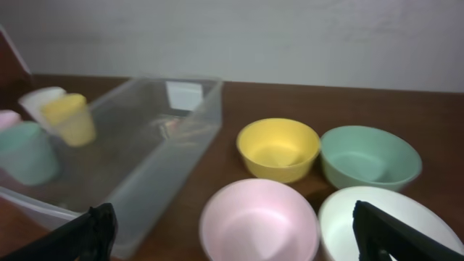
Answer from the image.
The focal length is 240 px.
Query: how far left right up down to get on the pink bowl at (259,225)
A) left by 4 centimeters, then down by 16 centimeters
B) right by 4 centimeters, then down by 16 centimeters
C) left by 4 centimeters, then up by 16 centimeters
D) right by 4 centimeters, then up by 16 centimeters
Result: B
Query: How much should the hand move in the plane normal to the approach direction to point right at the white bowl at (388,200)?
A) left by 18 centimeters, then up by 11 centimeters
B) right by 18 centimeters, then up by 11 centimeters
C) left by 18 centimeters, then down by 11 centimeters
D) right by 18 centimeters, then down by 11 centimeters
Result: D
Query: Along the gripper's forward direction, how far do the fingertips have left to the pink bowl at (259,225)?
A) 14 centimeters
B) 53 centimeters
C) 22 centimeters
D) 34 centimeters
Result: A
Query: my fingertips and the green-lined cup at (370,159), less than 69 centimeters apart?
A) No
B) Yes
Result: B
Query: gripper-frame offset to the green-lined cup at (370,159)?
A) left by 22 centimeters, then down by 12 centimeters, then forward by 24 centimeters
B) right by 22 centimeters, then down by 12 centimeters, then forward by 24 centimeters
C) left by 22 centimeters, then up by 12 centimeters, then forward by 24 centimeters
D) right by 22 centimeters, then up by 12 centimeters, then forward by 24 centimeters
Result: B
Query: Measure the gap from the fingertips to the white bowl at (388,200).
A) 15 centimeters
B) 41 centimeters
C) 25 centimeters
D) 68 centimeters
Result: C
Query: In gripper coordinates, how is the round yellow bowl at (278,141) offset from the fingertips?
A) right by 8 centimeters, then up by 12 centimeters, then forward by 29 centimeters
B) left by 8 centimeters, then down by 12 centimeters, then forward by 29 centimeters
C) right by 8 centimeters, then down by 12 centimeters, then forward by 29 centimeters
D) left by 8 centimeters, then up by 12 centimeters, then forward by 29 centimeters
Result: C
